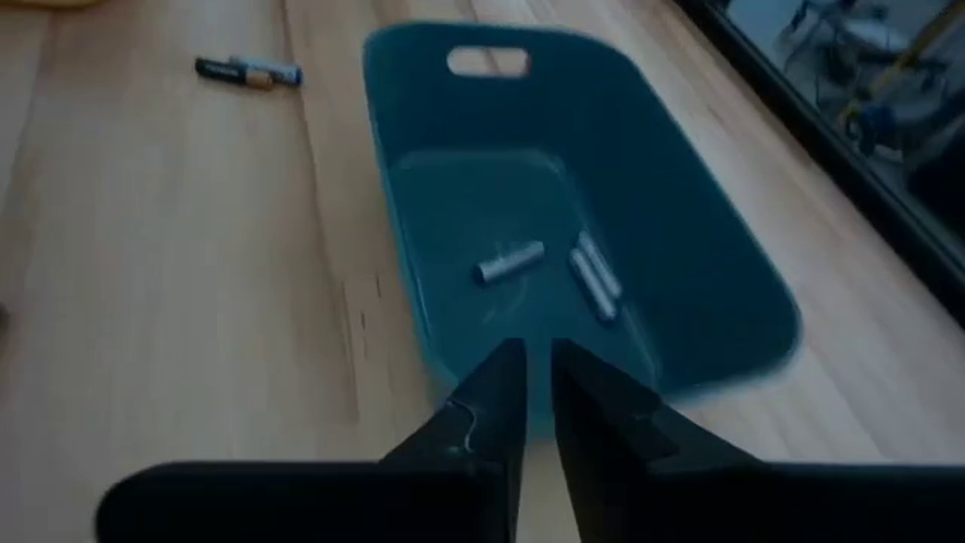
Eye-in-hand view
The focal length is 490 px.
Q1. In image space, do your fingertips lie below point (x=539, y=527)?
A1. no

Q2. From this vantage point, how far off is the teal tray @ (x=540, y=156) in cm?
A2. 31.2 cm

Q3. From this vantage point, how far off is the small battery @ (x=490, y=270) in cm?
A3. 25.1 cm

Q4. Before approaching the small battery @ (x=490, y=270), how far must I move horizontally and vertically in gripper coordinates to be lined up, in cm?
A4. 0.9 cm to the left and 3.1 cm down

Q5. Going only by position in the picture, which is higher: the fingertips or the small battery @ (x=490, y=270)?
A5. the small battery @ (x=490, y=270)

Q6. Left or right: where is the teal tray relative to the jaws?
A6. right

